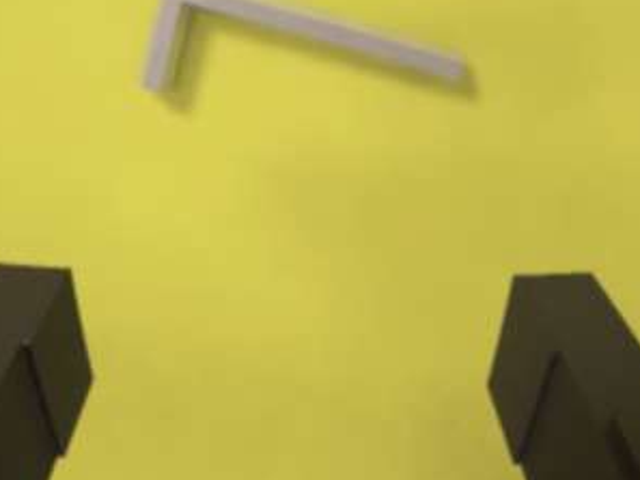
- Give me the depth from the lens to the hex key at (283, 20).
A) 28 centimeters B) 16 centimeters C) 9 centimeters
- B) 16 centimeters
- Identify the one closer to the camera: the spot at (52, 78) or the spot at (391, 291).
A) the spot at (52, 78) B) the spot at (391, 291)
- A) the spot at (52, 78)
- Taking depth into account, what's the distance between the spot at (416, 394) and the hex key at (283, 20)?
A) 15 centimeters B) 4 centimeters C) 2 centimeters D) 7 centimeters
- A) 15 centimeters
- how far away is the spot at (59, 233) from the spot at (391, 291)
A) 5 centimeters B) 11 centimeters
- B) 11 centimeters
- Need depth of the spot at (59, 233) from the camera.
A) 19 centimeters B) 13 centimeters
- A) 19 centimeters
